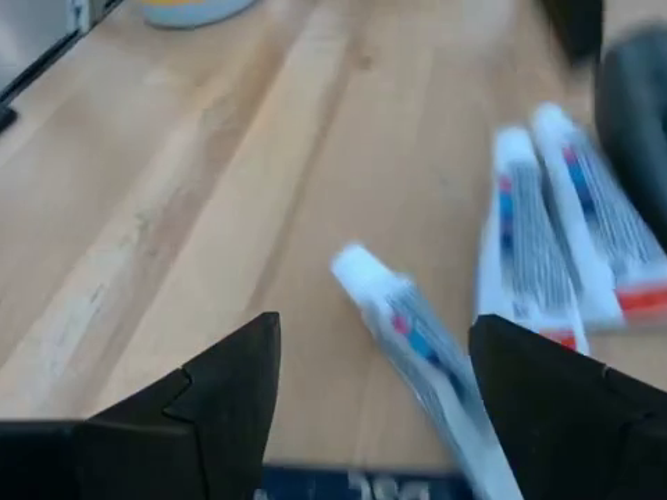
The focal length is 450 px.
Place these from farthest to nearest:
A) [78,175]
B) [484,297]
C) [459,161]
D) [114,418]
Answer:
[78,175] > [459,161] > [484,297] > [114,418]

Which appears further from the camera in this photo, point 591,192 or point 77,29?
point 77,29

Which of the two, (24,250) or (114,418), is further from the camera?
(24,250)

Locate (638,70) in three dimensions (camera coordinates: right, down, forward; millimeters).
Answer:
(123, -72, 182)

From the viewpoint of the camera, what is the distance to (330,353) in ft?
0.53

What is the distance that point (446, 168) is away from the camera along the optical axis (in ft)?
0.70

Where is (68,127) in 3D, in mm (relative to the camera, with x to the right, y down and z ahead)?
(-167, -78, 282)

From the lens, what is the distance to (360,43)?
11.81 inches

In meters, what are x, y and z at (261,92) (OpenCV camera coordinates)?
(-0.044, -0.097, 0.278)

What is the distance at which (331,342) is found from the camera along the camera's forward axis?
0.16m

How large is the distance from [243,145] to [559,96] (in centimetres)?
16.9

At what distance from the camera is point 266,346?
0.09 m

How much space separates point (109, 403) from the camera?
159 mm

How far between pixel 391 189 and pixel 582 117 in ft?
0.35

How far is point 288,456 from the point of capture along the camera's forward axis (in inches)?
5.52

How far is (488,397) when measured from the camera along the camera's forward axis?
9.6 cm

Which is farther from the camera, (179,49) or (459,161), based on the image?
(179,49)

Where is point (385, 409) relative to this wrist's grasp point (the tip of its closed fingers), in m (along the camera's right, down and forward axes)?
(0.008, 0.032, 0.036)

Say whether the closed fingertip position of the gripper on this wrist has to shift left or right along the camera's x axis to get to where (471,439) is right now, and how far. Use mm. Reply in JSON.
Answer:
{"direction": "right", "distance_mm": 29}

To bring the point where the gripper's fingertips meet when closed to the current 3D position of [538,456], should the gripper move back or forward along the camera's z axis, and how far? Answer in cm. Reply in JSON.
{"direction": "back", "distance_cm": 3.1}

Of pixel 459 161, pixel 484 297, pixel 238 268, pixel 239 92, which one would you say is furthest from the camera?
pixel 239 92

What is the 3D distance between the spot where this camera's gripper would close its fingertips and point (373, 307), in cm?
4.0

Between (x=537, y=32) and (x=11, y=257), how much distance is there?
1.053ft

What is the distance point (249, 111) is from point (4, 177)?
0.480 feet

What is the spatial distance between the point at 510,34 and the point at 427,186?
148 mm

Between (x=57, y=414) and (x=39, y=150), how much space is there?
0.18m

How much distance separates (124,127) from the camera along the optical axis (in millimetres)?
273
